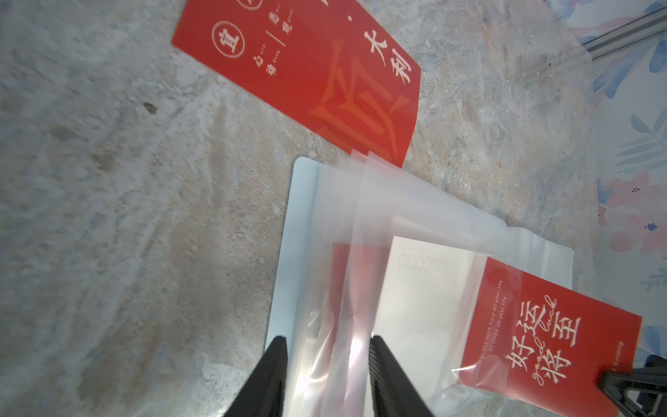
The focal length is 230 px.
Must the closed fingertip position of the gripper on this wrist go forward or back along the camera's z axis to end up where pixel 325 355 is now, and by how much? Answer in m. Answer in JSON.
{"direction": "forward", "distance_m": 0.030}

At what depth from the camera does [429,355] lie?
0.150 metres

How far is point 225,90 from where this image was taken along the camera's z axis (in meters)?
0.109

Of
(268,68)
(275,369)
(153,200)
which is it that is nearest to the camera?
(275,369)

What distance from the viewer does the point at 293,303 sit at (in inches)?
4.87

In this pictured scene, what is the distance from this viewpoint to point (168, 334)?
9.6cm

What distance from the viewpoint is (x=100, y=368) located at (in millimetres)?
86

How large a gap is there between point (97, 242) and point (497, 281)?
9.43 inches

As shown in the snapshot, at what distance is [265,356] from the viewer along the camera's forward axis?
0.080m

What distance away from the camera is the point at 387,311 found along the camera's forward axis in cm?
12.8

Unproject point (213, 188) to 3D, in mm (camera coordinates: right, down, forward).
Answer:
(-52, -10, 106)

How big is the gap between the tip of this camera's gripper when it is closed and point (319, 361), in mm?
39

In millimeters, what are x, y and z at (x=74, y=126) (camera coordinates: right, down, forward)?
(-91, -29, 83)

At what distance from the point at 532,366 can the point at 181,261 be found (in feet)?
0.855

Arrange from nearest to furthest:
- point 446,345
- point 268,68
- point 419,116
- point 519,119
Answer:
point 268,68, point 446,345, point 419,116, point 519,119

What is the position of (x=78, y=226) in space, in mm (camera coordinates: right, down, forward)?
(-90, 5, 83)

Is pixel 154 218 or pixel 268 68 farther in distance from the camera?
pixel 268 68

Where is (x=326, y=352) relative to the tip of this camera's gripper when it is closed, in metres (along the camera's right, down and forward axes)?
(-0.001, 0.020, 0.030)

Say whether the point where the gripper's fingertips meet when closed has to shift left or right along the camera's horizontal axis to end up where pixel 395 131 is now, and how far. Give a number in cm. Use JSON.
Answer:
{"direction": "right", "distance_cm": 4.6}

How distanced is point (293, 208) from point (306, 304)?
0.050 m

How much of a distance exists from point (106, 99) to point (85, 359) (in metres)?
0.090

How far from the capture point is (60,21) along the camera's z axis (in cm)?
8.2

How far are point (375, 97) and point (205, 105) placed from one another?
0.335 feet

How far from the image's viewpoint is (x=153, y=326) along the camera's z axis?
9.4cm

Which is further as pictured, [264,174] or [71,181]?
[264,174]

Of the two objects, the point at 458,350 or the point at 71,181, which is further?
the point at 458,350

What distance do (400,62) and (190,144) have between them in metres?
0.151
